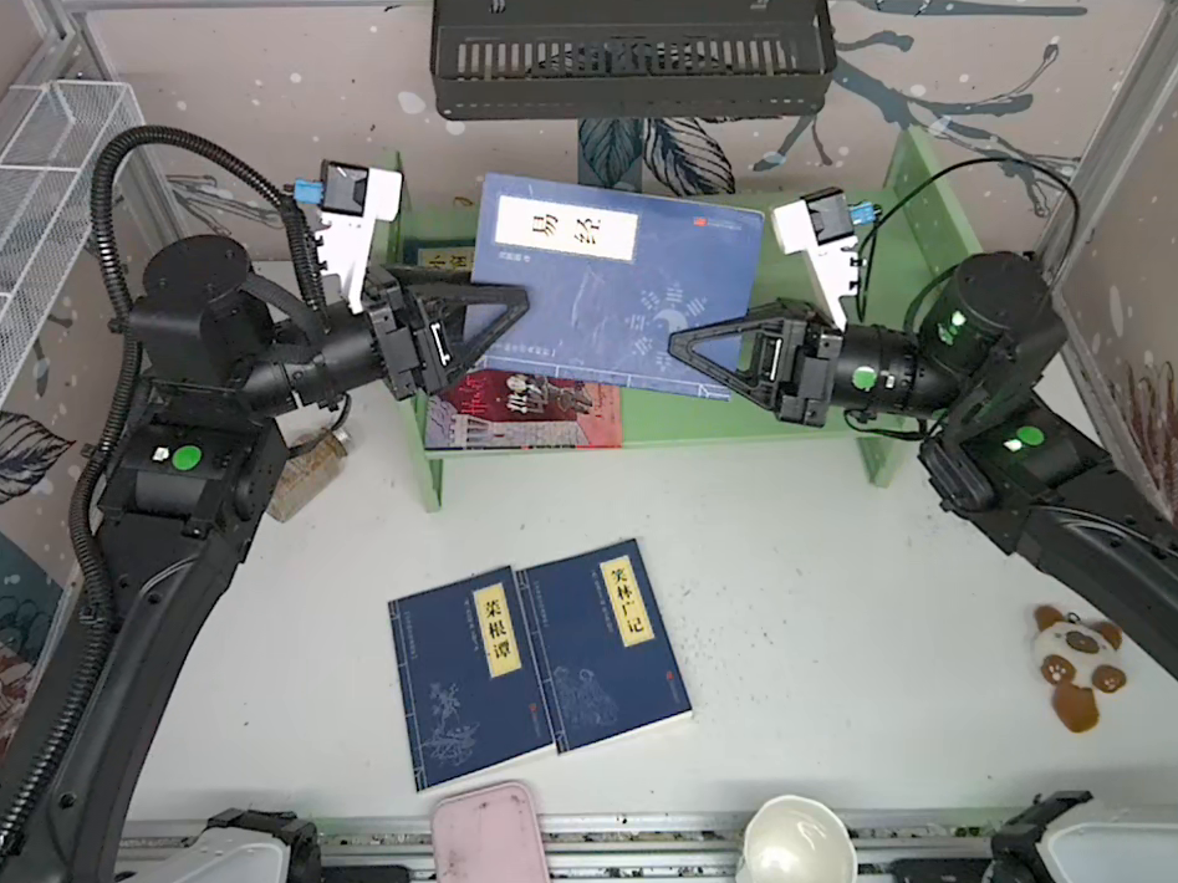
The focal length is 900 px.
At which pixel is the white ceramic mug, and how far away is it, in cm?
(797, 862), 75.9 cm
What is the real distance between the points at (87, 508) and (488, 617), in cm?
48.0
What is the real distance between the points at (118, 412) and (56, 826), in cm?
21.3
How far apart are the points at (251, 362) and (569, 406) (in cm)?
44.1
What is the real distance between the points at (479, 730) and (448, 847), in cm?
10.2
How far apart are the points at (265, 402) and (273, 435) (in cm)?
3.5
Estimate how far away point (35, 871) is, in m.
0.39
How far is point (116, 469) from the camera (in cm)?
50.9
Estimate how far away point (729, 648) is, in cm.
89.1
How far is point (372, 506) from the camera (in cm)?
99.5
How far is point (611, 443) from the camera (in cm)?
89.2
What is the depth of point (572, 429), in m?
0.90
